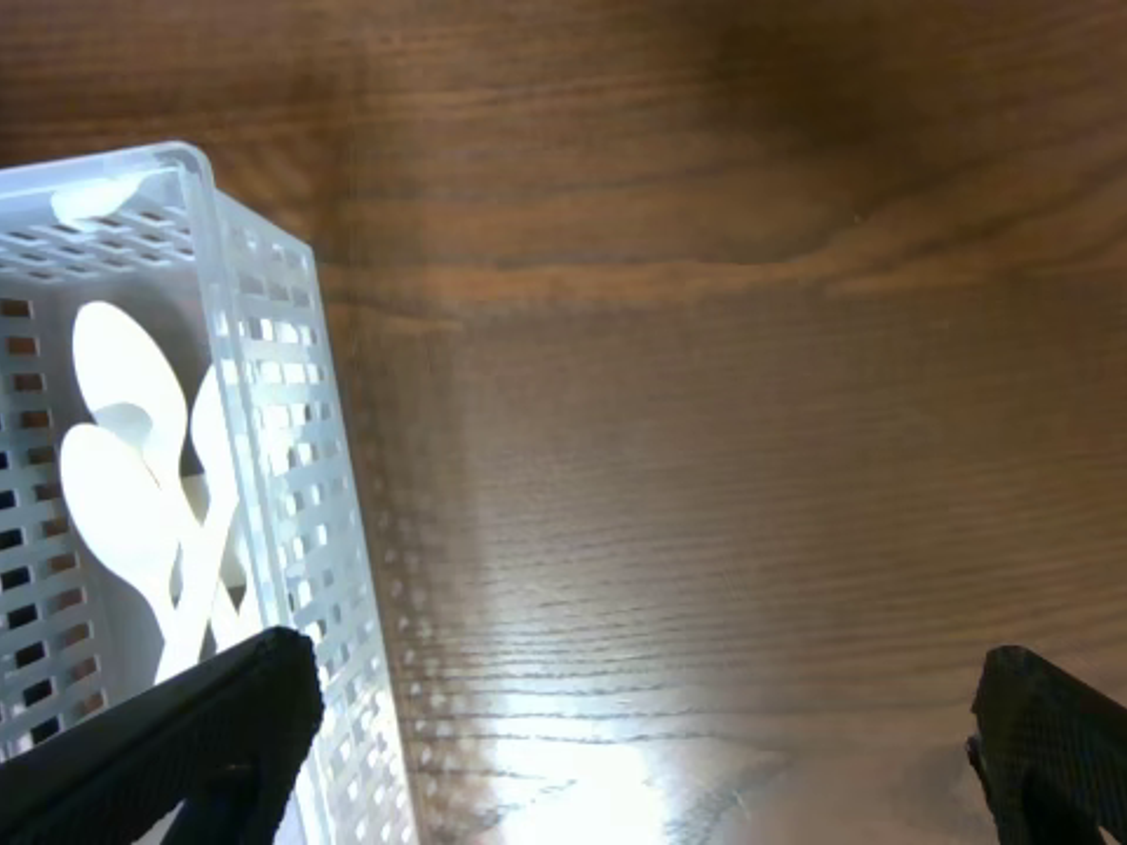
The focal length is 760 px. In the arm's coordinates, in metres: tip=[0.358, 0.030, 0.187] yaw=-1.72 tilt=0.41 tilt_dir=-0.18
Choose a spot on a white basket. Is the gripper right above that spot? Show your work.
White basket: at (41, 238)
Where the gripper would land: (637, 501)
Offset right in the picture ≈ -0.186 m
Offset up in the picture ≈ 0.087 m
Picture right, in the arm's axes = (cos(yaw), sin(yaw)) = (cos(-1.72), sin(-1.72)) = (-0.149, -0.989)
Picture up, in the arm's axes = (-sin(yaw), cos(yaw)) = (0.989, -0.149)
Move = offset right × picture right + offset up × picture up = -0.186 × (-0.149, -0.989) + 0.087 × (0.989, -0.149) = (0.114, 0.171) m
Target = tip + move = (0.358, 0.030) + (0.114, 0.171) = (0.472, 0.201) m
Distance to move = √(0.114² + 0.171²) = 0.206 m
Lined up (within 0.02 m)? 0.206 ≥ 0.02, so no
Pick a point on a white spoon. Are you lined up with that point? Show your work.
White spoon: at (127, 383)
Where the gripper would land: (637, 501)
Offset right in the picture ≈ -0.188 m
Offset up in the picture ≈ 0.044 m
Picture right, in the arm's axes = (cos(yaw), sin(yaw)) = (cos(-1.72), sin(-1.72)) = (-0.149, -0.989)
Picture up, in the arm's axes = (-sin(yaw), cos(yaw)) = (0.989, -0.149)
Move = offset right × picture right + offset up × picture up = -0.188 × (-0.149, -0.989) + 0.044 × (0.989, -0.149) = (0.072, 0.179) m
Target = tip + move = (0.358, 0.030) + (0.072, 0.179) = (0.430, 0.209) m
Distance to move = √(0.072² + 0.179²) = 0.193 m
Lined up (within 0.02 m)? 0.193 ≥ 0.02, so no
